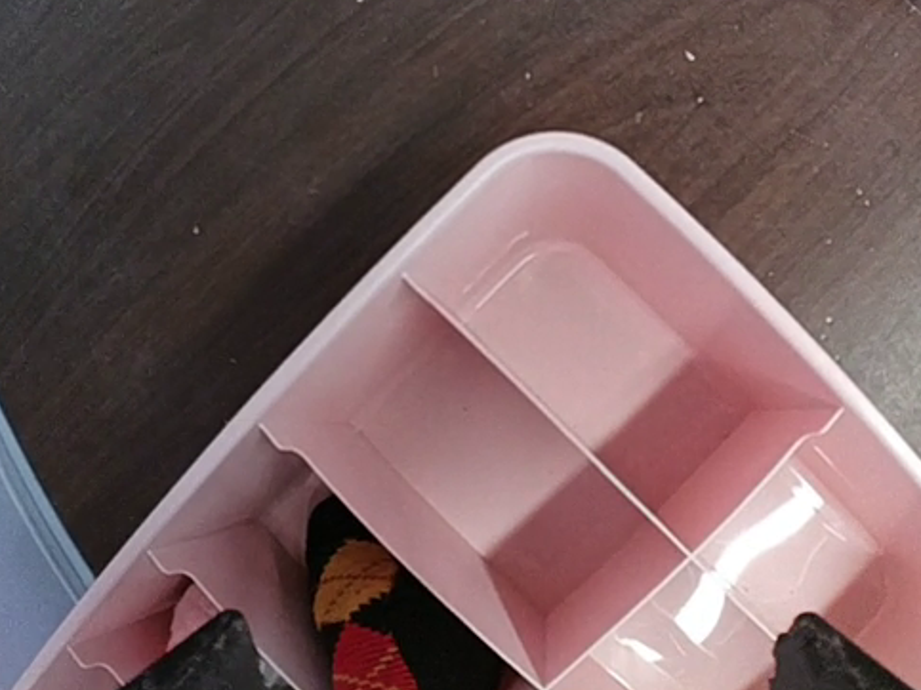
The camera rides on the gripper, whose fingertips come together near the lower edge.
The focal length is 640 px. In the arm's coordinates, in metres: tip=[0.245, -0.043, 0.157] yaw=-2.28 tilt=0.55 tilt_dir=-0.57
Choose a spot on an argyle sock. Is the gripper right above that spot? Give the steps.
Argyle sock: at (414, 677)
Going straight down, the gripper lands at: (549, 513)
Gap right in the picture ~ -0.036 m
Gap up in the picture ~ -0.040 m
Picture right, in the arm's axes = (cos(yaw), sin(yaw)) = (cos(-2.28), sin(-2.28)) = (-0.651, -0.759)
Picture up, in the arm's axes = (-sin(yaw), cos(yaw)) = (0.759, -0.651)
Move = gap right * picture right + gap up * picture up = -0.036 * (-0.651, -0.759) + (-0.040) * (0.759, -0.651) = (-0.007, 0.053) m
Goal = tip + move = (0.245, -0.043) + (-0.007, 0.053) = (0.238, 0.010) m
Distance to move = sqrt((-0.007)**2 + 0.053**2) = 0.053 m
Lined up (within 0.02 m)? 0.053 >= 0.02, so no
